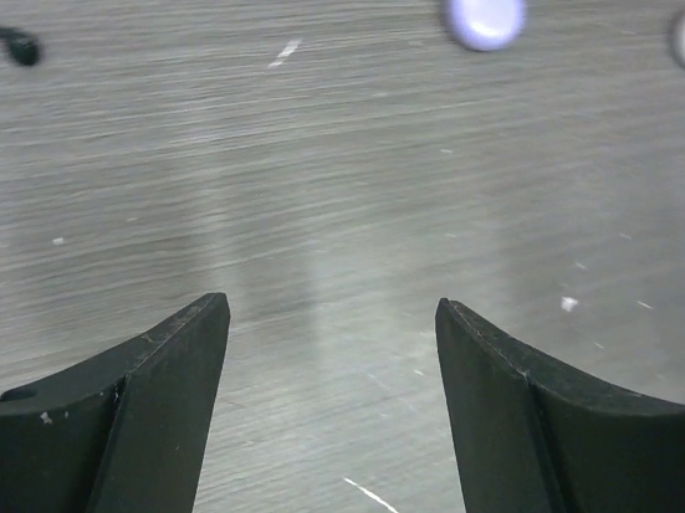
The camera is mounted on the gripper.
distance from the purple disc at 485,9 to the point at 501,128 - 7.3cm
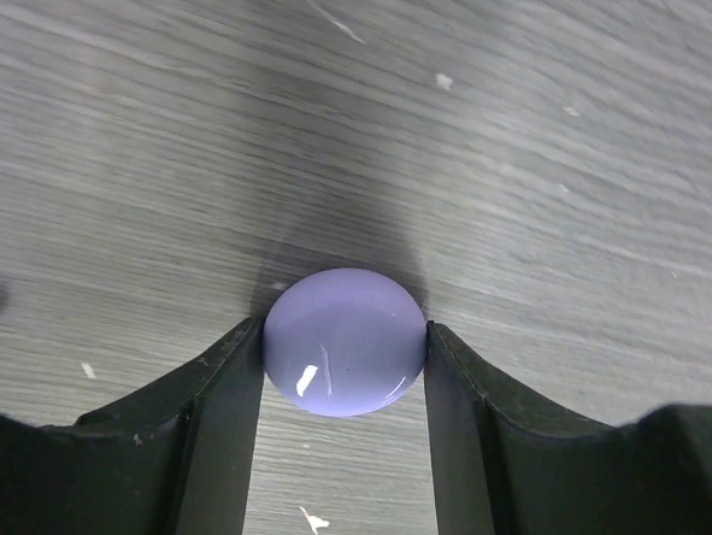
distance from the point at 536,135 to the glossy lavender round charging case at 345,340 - 7.6cm
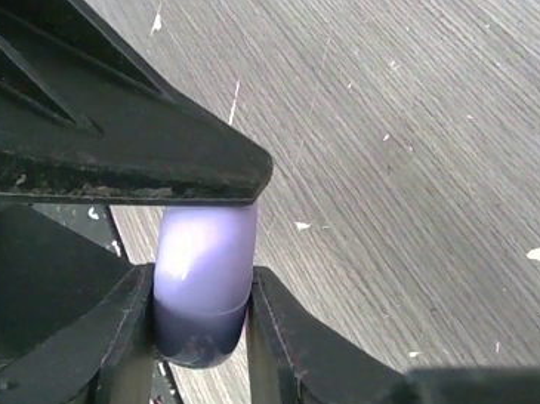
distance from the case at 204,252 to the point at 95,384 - 4.3cm
